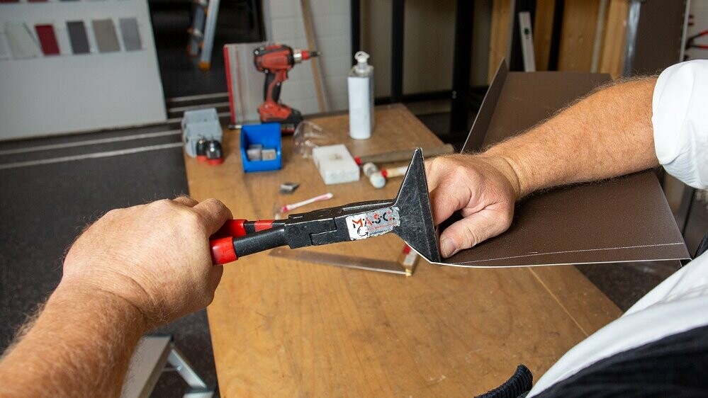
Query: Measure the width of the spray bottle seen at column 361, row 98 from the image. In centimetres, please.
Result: 5.7
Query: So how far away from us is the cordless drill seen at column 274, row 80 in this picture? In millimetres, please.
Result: 1923
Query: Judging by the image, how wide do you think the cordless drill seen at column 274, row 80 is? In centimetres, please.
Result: 15.7
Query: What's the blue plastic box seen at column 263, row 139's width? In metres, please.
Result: 0.095
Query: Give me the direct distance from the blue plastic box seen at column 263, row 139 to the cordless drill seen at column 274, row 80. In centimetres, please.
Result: 23.0
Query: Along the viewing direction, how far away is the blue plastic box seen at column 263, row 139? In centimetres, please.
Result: 176.5
